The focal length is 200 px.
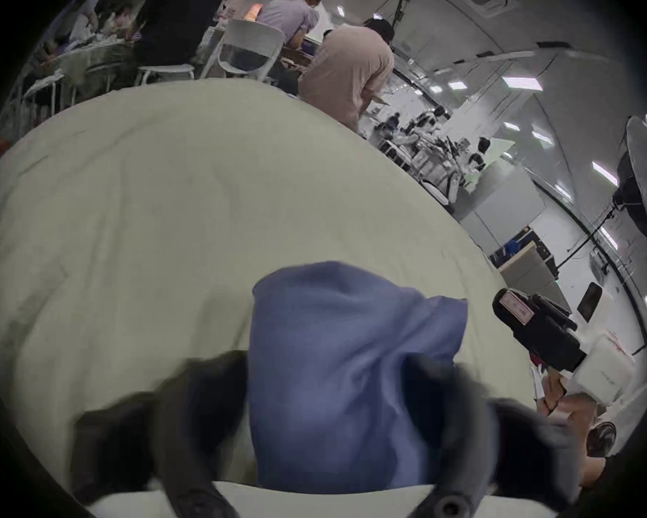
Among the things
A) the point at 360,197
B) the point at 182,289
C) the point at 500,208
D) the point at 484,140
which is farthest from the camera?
the point at 500,208

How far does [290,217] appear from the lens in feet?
0.564

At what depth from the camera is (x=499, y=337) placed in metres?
0.310

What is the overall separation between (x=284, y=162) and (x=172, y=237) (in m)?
0.175

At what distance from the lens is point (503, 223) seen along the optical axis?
99.17 inches

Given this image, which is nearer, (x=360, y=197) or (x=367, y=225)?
(x=367, y=225)

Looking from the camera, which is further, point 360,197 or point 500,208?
point 500,208

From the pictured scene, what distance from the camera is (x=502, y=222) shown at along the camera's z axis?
99.53 inches

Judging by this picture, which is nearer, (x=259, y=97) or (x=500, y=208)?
(x=259, y=97)

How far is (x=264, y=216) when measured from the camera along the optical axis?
156mm

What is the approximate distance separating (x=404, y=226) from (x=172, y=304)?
32.2 centimetres

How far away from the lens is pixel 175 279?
0.295 ft

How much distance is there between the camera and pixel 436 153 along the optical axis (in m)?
3.054

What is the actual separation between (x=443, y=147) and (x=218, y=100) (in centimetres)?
347.4

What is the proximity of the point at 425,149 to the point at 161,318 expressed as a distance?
423.9 centimetres

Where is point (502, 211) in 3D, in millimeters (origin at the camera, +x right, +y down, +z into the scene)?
(2901, -799, 2442)

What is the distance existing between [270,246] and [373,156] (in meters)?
0.551

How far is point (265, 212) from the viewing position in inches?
6.28

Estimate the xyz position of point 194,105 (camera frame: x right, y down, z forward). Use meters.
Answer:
(-0.207, -0.247, 0.224)

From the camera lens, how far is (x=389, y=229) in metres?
0.273

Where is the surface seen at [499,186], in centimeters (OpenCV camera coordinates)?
(273.9, -115.8, 229.5)

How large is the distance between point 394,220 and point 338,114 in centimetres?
113.8

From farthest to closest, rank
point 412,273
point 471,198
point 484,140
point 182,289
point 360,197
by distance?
1. point 471,198
2. point 484,140
3. point 360,197
4. point 412,273
5. point 182,289
